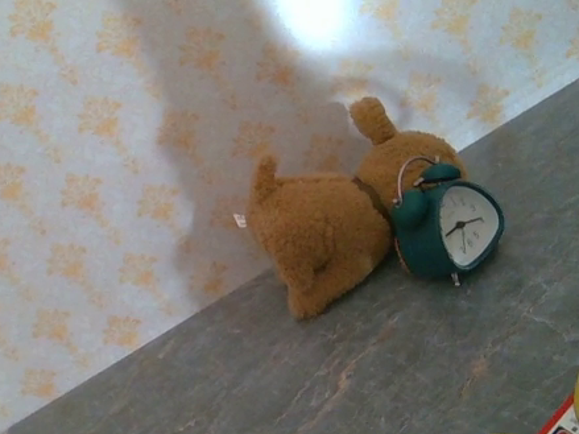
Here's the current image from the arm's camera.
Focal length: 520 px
In a left-right flipped copy of this picture, which side would the plush toy be on relative to the clock, right or left?
Answer:
right
To move the view from the plush toy over to the clock, should the camera pan right or left?
Answer:
right
